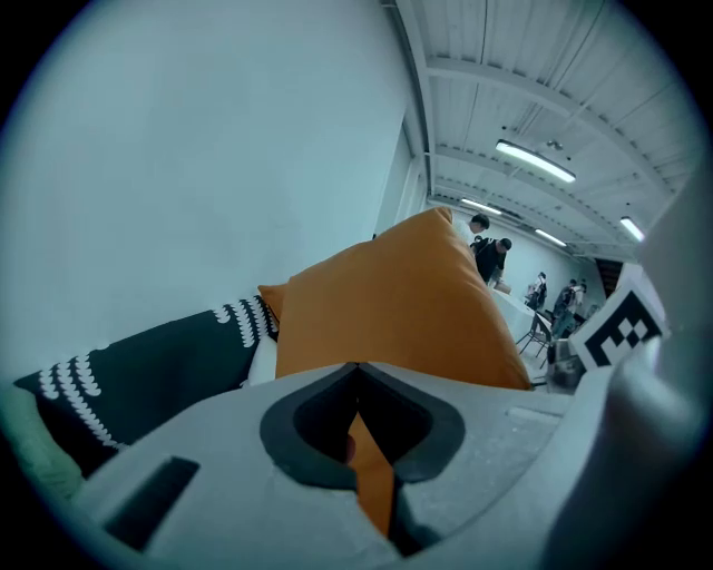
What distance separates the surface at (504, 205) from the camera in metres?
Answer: 3.35
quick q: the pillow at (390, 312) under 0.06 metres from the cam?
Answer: No
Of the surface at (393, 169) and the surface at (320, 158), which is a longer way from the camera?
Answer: surface at (393, 169)
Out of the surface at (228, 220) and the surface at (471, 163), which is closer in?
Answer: surface at (228, 220)
